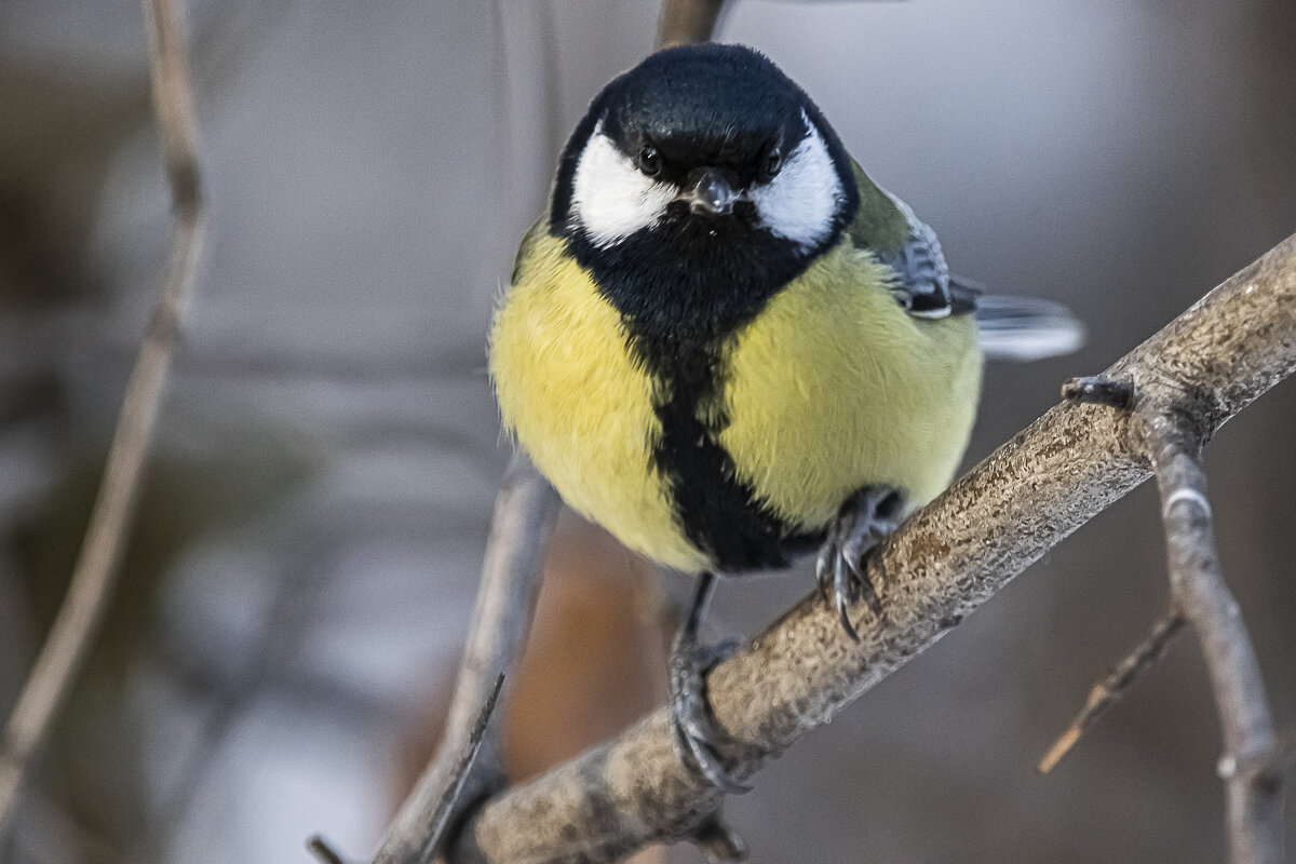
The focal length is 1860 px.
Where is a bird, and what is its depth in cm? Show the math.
Pixel: (738, 343)
Edges: (680, 48), (743, 790)
Size in pixels = √((743 - 680)² + (790 - 48)²) = 745 px
Actual size ≈ 9.7 cm
Distance from the camera = focal length · actual size / size in pixels = 1860 · 9.7 / 745 = 24.2 cm
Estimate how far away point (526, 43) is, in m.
0.32
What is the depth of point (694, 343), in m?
0.24
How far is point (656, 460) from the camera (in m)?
0.24
